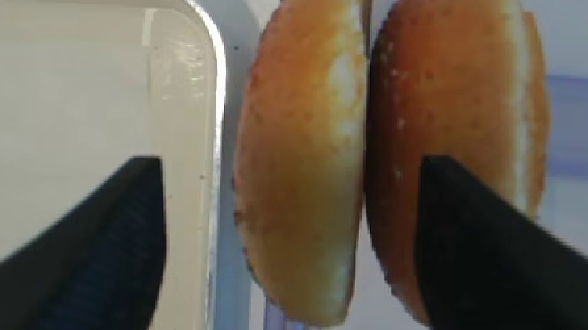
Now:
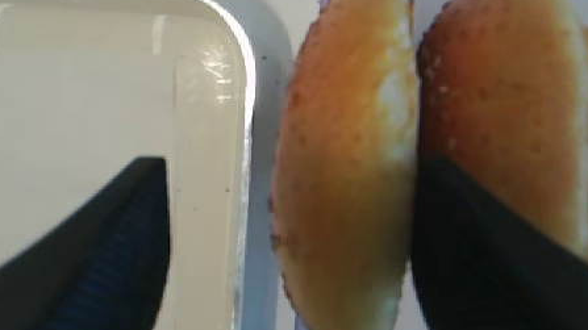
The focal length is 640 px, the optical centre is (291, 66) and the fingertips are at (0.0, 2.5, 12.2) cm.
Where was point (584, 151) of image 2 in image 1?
[520, 127]
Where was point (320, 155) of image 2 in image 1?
[275, 133]
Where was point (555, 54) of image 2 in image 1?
[495, 37]
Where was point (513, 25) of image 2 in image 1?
[458, 10]
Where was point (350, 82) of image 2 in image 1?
[304, 63]
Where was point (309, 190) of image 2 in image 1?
[266, 166]
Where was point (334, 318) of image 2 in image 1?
[291, 287]
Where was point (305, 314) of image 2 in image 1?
[265, 284]
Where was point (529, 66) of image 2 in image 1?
[471, 48]
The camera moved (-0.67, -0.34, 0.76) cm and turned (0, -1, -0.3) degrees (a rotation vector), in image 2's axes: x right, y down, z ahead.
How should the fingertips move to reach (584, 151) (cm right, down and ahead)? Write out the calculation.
In image 1: (520, 127)
Lens distortion: small
Without the rotation = (520, 127) rotated by (0, 1, 0.3) degrees = (532, 129)
Parallax in x = 532 - 584 = -52 px
Pixels from centre = 532 - 291 = 241 px
Depth = (focal length * move right - pixels from centre * move ahead) / parallax = (640 * (-0.67) - 241 * 0.76) / (-52) = (-428.8 - 183.16) / (-52) = -611.96 / (-52) = 11.8 cm
Right of the camera = (x - centre x) * depth / focal length = (584 - 291) * 11.8 / 640 = 5.4 cm
Down from the camera = (y - centre y) * depth / focal length = (151 - 66) * 11.8 / 640 = 1.6 cm
From the fingertips = (right, down, depth) - fingertips = (5.4, 1.6, 11.8) - (0.0, 2.5, 12.2) = (5.4, -0.9, -0.4) cm
Between the fingers? no
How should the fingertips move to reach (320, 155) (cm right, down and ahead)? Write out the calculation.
In image 1: (275, 133)
Lens distortion: small
Without the rotation = (275, 133) rotated by (0, 1, 0.3) degrees = (286, 133)
Parallax in x = 286 - 320 = -34 px
Pixels from centre = 286 - 291 = -5 px
Depth = (focal length * move right - pixels from centre * move ahead) / parallax = (640 * (-0.67) - (-5) * 0.76) / (-34) = (-428.8 - (-3.8)) / (-34) = -425 / (-34) = 12.5 cm
Right of the camera = (x - centre x) * depth / focal length = (320 - 291) * 12.5 / 640 = 0.6 cm
Down from the camera = (y - centre y) * depth / focal length = (155 - 66) * 12.5 / 640 = 1.7 cm
From the fingertips = (right, down, depth) - fingertips = (0.6, 1.7, 12.5) - (0.0, 2.5, 12.2) = (0.6, -0.8, 0.3) cm
Between the fingers? maybe
